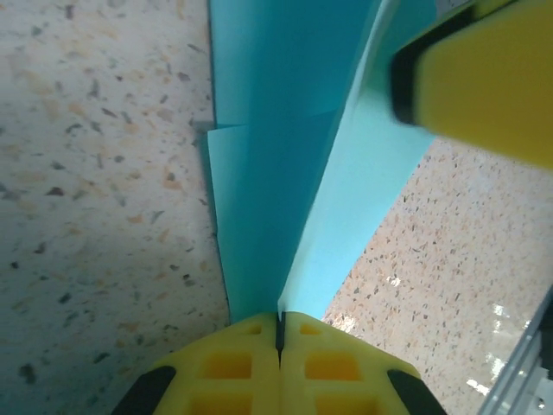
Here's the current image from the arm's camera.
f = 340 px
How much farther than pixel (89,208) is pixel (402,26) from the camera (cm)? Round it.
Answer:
5
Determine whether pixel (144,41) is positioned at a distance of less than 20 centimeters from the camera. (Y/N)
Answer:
Y
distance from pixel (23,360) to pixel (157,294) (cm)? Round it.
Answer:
3
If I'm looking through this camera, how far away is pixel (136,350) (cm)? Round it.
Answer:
8
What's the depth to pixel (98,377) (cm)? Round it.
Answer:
7
